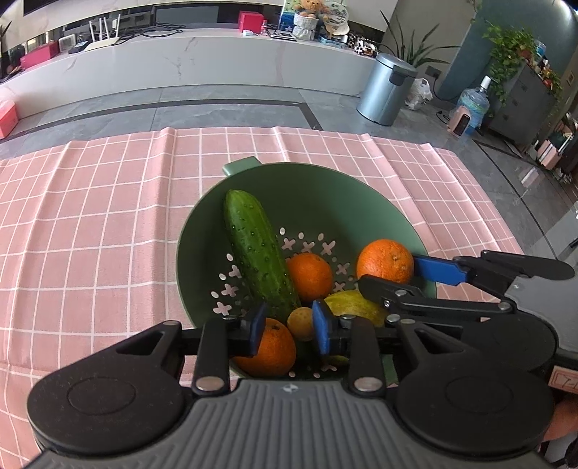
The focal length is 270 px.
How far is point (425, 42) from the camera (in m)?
1.392
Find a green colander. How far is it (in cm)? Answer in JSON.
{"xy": [324, 194], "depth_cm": 25.3}
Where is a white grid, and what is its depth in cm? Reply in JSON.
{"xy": [108, 223], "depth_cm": 24.7}
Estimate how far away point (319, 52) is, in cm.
125.0
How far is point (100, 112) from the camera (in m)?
0.993
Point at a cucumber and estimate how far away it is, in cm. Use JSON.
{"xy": [256, 248], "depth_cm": 19.7}
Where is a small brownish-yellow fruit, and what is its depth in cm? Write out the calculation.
Position in the image: (301, 323)
Edge pixels: (299, 307), (301, 341)
Size in pixels = √((301 - 299)² + (341 - 307)²) = 34 px
Physical size ≈ 2.4 cm
Depth = focal length × physical size / size in pixels = 270 × 2.4 / 34 = 19.1 cm
